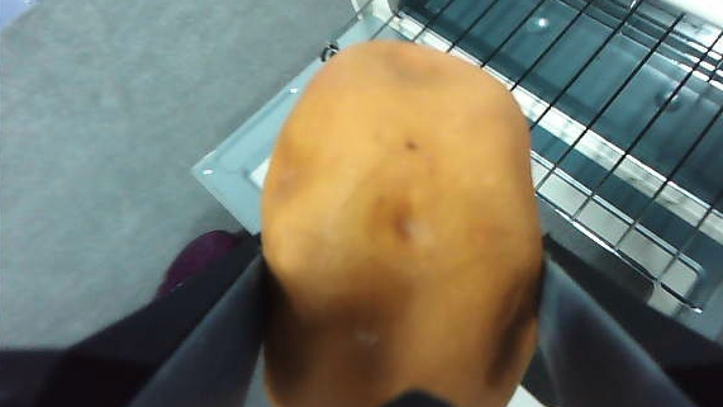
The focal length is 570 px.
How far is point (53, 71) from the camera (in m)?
0.498
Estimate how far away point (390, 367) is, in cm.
9.6
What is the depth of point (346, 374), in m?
0.098
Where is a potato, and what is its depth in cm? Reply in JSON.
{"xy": [403, 241], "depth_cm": 9.7}
